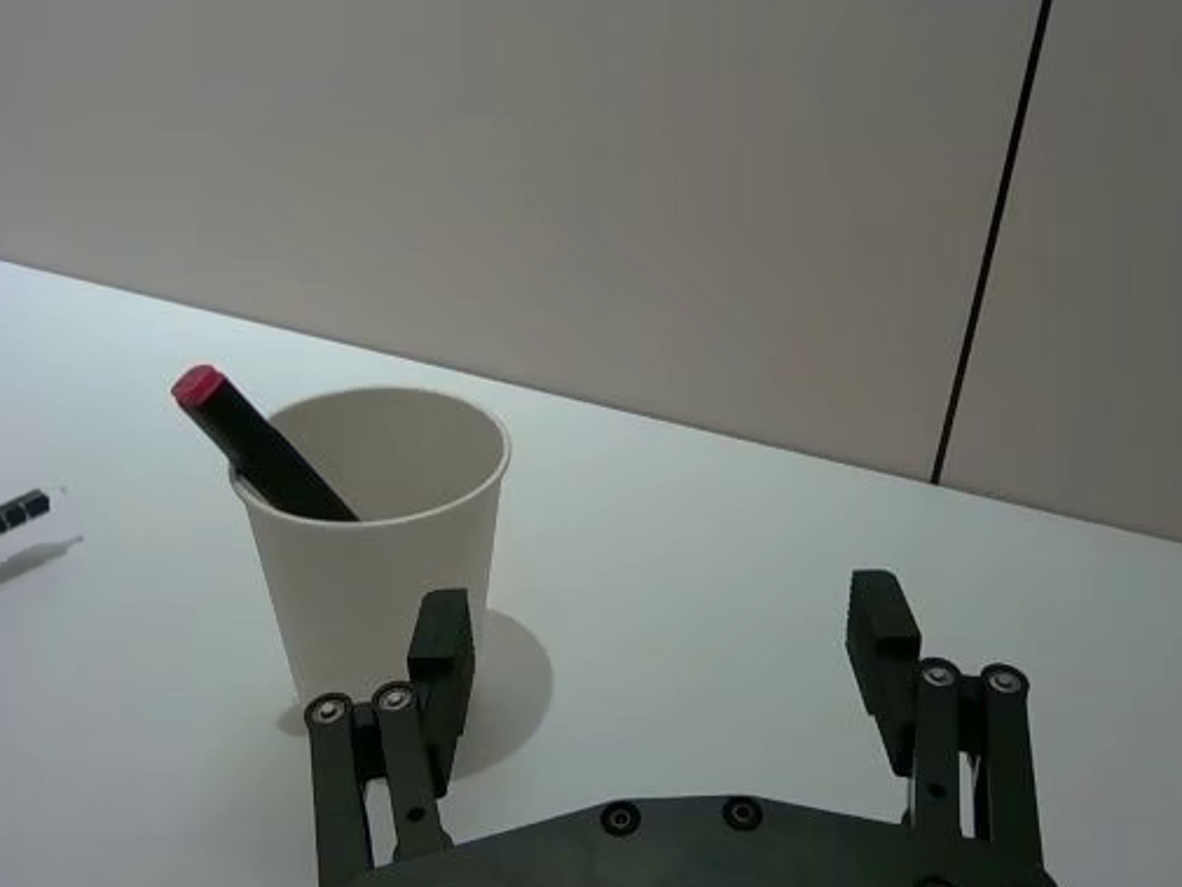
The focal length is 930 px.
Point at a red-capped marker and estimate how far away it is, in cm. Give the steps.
Location: (260, 438)
Edges: (239, 477), (283, 434)
Size in the image = √((283 − 239)² + (477 − 434)²) = 62 px
Real size ≈ 1.8 cm
Distance = focal length × real size ÷ size in the image = 930 × 1.8 ÷ 62 = 27.0 cm
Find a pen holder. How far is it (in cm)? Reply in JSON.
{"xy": [380, 551], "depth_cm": 27.5}
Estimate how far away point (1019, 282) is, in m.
0.46
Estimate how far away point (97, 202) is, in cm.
62.8
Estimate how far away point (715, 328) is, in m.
0.53
